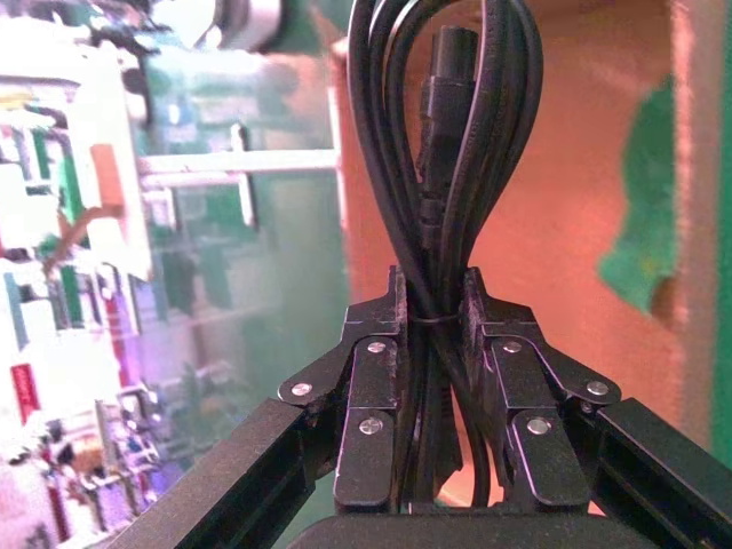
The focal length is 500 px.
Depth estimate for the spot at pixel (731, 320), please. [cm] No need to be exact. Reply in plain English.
From where the picture was taken, the spot at pixel (731, 320) is about 17 centimeters away.
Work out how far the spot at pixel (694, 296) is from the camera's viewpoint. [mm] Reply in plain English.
The spot at pixel (694, 296) lies at roughly 170 millimeters from the camera.
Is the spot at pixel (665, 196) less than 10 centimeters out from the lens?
No.
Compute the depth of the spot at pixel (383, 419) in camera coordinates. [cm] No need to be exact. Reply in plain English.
Looking through the camera, the spot at pixel (383, 419) is about 10 centimeters away.
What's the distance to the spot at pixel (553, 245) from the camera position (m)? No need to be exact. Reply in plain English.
Looking through the camera, the spot at pixel (553, 245) is about 0.23 meters away.
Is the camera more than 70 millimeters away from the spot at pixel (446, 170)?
Yes.
